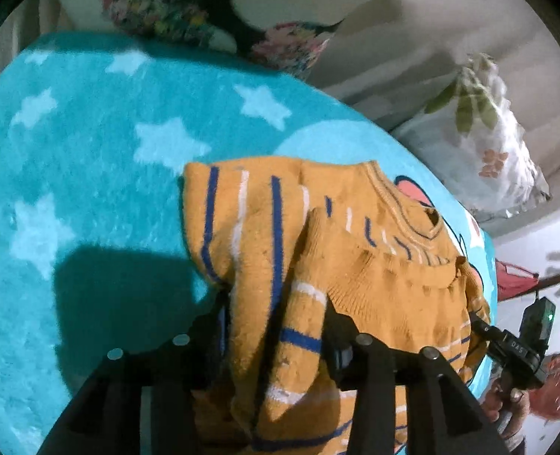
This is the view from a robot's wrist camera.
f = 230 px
Where in the image do you see a small mustard sweater, and how far from the camera (in centimetres)? -> (x=351, y=270), 15.4cm
Find the star-print blanket. Give the pixel, then the depth in centimetres. -> (x=89, y=173), 10.6cm
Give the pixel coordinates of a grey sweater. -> Not visible.
